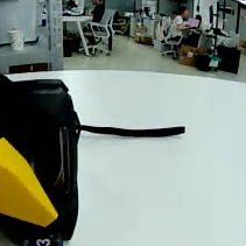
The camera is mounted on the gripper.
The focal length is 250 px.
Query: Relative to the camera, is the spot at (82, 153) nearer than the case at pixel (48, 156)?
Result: No
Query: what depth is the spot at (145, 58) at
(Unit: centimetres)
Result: Approximately 451.9 centimetres
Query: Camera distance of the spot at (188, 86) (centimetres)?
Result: Approximately 49.7 centimetres
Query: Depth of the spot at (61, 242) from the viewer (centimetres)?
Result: Approximately 12.7 centimetres
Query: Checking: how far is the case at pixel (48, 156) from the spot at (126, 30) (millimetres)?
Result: Approximately 6418 millimetres
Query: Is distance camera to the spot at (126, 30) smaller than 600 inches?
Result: Yes
